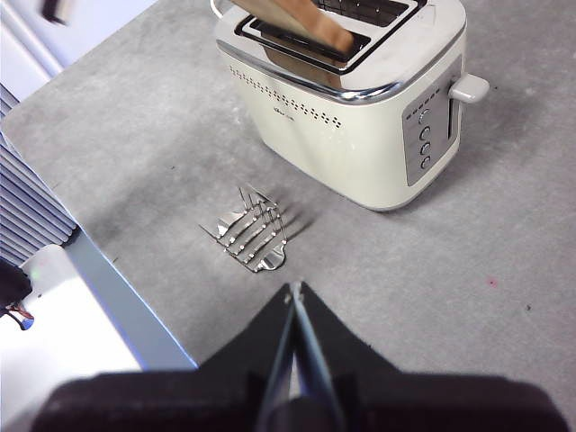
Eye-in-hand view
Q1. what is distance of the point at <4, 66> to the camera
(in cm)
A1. Somewhere near 124.2 cm.

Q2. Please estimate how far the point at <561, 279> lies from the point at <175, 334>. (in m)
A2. 0.392 m

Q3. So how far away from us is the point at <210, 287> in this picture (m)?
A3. 0.474 m from the camera.

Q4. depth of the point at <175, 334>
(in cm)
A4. 45.0 cm from the camera.

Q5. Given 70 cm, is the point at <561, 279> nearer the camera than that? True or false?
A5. true

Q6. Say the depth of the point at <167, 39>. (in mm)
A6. Its depth is about 831 mm.

